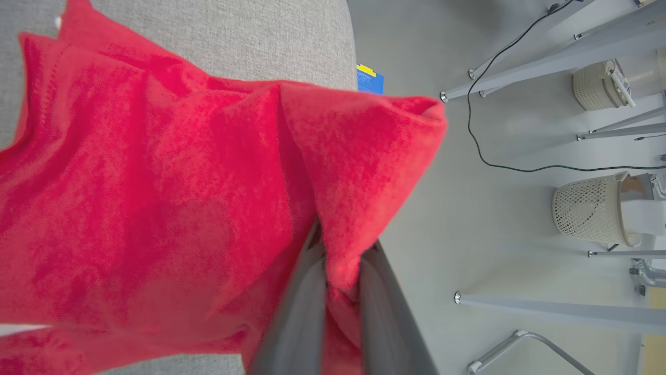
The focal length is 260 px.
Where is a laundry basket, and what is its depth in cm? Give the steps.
Position in the image: (586, 199)
Endpoints: (587, 179), (599, 242)
Span in the image = √((599 − 587)² + (242 − 179)²) = 64 px
Actual span ≈ 27.2 cm
Distance = focal length × actual span / span in the image = 260 × 27.2 / 64 = 110.5 cm
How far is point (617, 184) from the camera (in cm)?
94.8
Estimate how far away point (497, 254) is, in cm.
104.1
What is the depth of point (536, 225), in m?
1.135
